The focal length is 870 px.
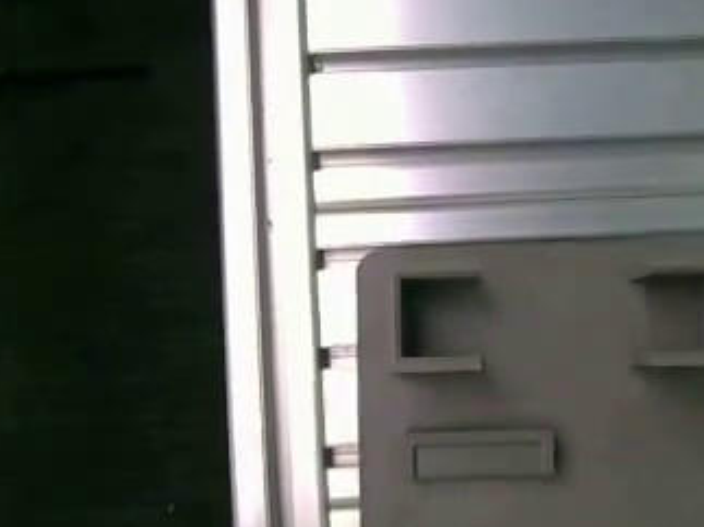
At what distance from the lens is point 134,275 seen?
1226 millimetres

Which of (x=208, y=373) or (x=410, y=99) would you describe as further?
(x=208, y=373)

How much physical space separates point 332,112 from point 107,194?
93.9 cm

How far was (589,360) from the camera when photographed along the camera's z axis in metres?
0.33

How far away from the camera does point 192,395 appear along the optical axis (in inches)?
47.17

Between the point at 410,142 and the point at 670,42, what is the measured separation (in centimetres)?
11.5

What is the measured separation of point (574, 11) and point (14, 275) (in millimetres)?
1056

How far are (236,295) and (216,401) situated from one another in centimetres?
86.6

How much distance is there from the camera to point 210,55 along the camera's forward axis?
4.072ft

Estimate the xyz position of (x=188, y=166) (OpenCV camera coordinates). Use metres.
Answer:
(-0.219, -0.131, 1.232)

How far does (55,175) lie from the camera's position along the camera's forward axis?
1.25m

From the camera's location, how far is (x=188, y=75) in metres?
1.24

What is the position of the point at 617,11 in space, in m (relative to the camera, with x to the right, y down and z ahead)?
(0.109, -0.103, 0.350)

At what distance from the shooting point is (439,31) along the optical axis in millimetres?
358

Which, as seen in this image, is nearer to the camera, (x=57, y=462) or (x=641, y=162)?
(x=641, y=162)

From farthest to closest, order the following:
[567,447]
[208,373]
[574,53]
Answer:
[208,373] > [574,53] > [567,447]

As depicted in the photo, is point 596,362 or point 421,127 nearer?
point 596,362

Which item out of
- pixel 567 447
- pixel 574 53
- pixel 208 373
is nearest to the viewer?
pixel 567 447

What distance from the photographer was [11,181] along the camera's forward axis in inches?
49.62

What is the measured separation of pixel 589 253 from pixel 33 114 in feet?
3.56

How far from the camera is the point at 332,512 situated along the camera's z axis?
0.34 m

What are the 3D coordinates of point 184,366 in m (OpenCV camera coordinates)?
(-0.224, 0.142, 1.204)
